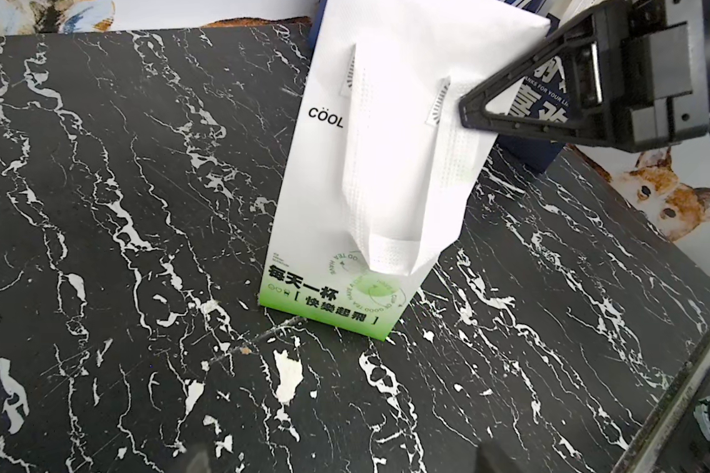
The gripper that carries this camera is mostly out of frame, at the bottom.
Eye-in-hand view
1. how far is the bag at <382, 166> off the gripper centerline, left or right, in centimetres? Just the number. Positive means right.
+2.2
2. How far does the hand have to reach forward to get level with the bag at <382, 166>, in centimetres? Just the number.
19.1
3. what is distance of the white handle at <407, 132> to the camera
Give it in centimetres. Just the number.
25.5
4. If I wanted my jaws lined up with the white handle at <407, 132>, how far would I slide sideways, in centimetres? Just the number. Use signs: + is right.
+3.7
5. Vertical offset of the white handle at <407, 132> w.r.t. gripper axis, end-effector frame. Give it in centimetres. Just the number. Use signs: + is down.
-2.2
